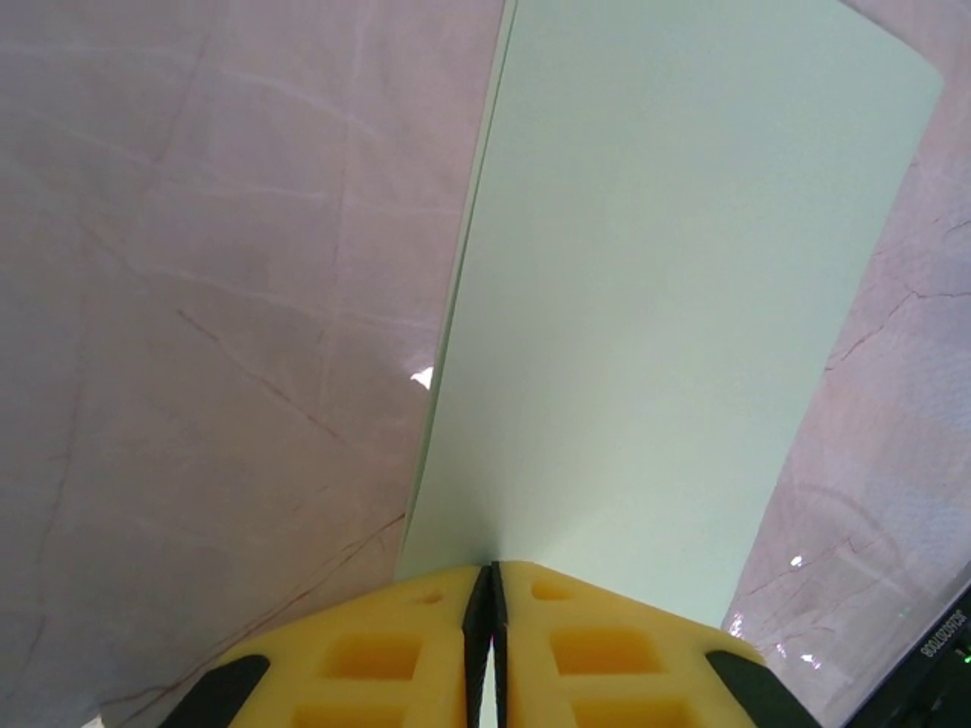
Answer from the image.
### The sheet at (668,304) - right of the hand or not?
yep

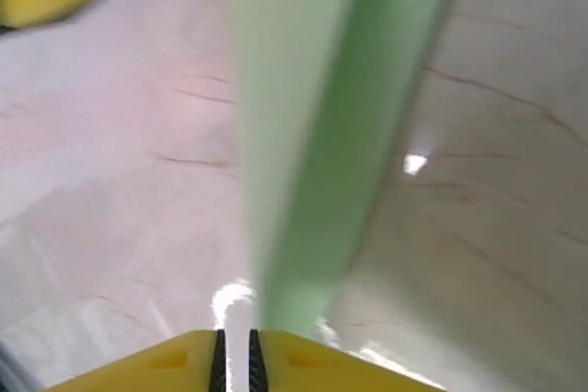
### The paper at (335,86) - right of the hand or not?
yep

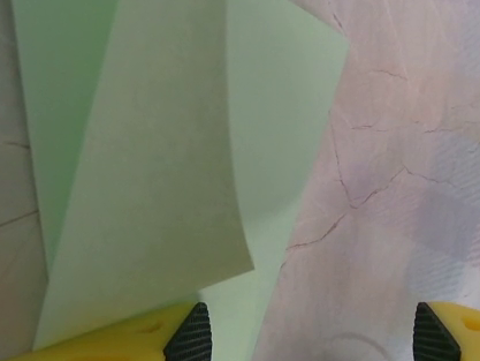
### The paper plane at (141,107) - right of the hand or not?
nope

